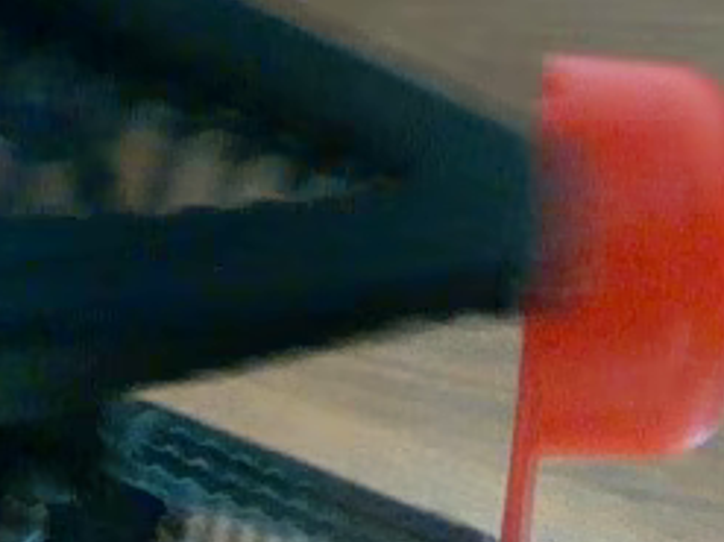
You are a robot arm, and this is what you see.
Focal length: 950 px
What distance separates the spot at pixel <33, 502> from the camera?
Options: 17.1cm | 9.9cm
17.1cm
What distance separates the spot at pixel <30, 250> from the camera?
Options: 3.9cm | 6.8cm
6.8cm
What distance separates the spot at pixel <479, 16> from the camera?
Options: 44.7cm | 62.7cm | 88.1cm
44.7cm
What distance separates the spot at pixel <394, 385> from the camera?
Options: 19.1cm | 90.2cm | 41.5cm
41.5cm
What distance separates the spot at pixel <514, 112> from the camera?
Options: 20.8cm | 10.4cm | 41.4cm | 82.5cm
41.4cm
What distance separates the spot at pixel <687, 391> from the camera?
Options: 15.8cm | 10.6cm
10.6cm
